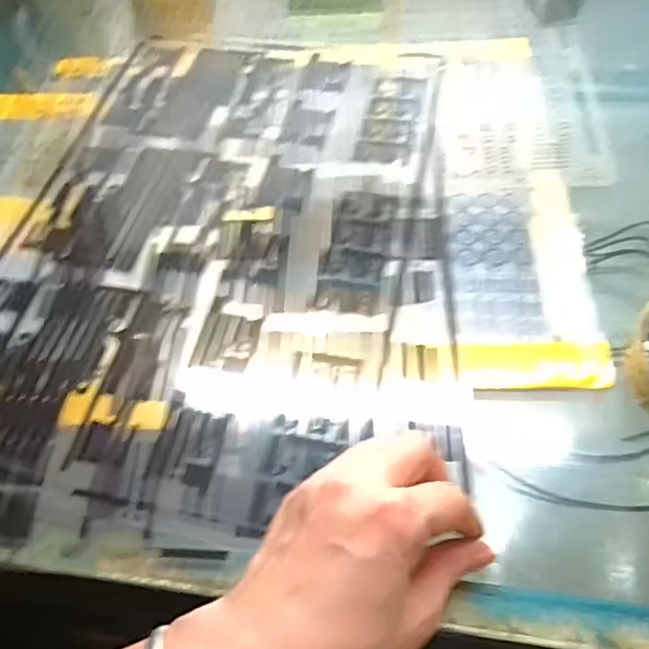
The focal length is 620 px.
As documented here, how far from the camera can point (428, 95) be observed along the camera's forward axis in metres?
0.491

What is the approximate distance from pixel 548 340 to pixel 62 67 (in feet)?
1.500

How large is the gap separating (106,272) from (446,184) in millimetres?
236

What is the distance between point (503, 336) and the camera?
0.355 metres

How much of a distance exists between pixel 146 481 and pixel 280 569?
0.367 ft

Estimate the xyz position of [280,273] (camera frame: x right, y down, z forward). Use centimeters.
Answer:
(-2.8, -3.2, 38.9)

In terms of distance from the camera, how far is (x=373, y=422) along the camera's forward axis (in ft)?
1.073

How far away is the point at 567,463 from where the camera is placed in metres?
0.640

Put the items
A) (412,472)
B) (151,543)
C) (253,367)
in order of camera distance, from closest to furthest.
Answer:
1. (412,472)
2. (151,543)
3. (253,367)

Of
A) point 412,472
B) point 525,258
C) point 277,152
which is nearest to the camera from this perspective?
point 412,472

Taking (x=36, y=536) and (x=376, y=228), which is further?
(x=376, y=228)

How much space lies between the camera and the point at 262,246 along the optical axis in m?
0.402

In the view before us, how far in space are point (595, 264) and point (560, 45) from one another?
0.204 m

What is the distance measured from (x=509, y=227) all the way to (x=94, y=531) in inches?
12.04

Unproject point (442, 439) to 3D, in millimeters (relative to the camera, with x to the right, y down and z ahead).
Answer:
(61, 61, 323)

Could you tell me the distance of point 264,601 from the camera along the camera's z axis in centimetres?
22.3

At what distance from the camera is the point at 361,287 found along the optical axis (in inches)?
14.95

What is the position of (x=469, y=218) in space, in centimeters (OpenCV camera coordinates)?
(9.5, -6.9, 41.2)

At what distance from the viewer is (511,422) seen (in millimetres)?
661

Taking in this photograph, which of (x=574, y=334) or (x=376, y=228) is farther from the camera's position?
(x=376, y=228)

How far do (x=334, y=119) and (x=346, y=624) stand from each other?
0.372 m

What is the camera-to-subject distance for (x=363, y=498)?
0.227 metres

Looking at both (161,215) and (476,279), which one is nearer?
(476,279)
